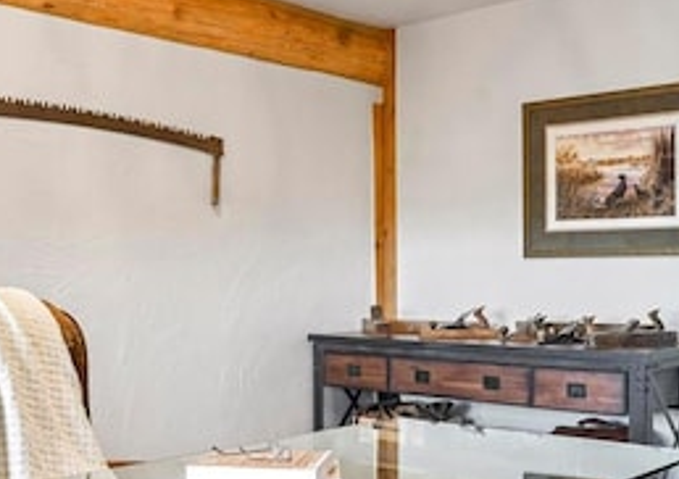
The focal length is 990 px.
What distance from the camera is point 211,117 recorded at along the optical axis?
4.42 metres

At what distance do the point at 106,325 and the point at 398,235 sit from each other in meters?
1.73

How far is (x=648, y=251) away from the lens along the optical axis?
4.16m

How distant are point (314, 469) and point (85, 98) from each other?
92.5 inches

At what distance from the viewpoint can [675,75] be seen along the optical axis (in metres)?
4.10

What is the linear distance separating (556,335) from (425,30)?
187 centimetres

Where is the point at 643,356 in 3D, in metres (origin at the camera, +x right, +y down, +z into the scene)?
(1.13, 0.43, 3.56)

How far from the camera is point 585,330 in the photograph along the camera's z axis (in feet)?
12.7

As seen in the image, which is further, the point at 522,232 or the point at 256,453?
the point at 522,232

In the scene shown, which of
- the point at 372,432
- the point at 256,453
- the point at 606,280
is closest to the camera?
the point at 256,453

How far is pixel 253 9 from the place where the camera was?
15.1ft

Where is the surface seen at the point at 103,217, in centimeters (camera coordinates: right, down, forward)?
(-91, -8, 401)

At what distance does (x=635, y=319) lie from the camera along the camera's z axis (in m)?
4.13

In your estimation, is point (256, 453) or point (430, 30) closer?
point (256, 453)

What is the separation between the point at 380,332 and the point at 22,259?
5.52 ft

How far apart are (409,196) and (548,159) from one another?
33.8 inches

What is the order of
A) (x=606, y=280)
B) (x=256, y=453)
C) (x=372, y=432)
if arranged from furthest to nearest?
1. (x=606, y=280)
2. (x=372, y=432)
3. (x=256, y=453)

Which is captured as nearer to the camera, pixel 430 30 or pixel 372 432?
pixel 372 432

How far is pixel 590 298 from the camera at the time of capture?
435cm

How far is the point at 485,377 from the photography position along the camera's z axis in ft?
13.3

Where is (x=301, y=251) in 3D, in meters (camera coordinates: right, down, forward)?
(-0.17, 0.06, 4.78)

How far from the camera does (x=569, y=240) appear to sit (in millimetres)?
4428

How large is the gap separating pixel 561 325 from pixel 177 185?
171 cm
